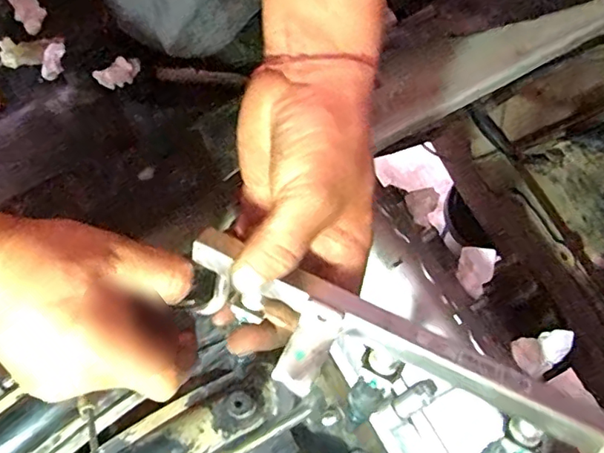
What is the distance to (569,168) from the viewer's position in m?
0.592

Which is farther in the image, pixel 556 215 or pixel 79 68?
pixel 556 215

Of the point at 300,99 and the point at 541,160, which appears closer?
the point at 300,99

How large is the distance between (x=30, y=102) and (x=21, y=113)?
13 mm

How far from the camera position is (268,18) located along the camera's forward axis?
28.0 centimetres

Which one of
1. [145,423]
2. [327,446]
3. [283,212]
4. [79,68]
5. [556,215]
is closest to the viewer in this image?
[283,212]

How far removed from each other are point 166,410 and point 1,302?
0.514 feet

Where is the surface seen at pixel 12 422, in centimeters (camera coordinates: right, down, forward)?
(-18.7, 12.7, 35.6)

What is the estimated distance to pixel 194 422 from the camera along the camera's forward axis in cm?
36.5

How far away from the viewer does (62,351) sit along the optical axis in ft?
0.844

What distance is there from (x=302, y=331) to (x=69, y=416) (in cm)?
19.4

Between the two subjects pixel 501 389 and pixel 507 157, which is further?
pixel 507 157

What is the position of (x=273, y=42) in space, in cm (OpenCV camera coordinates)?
(-1.5, -9.4, 27.9)

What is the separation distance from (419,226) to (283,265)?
0.843 ft

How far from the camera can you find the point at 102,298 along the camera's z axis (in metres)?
0.261

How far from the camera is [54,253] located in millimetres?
262

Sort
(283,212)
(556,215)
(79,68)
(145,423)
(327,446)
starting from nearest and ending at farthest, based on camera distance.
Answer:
(283,212) < (145,423) < (327,446) < (79,68) < (556,215)

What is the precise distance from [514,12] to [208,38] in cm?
23.2

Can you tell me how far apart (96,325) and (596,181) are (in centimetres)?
52.5

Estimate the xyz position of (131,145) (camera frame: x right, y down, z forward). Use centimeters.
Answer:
(-15.3, -7.2, 49.2)

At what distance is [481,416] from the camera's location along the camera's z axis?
0.368m

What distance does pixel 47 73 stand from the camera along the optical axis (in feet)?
1.724

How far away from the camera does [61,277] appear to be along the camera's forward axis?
25.6 centimetres
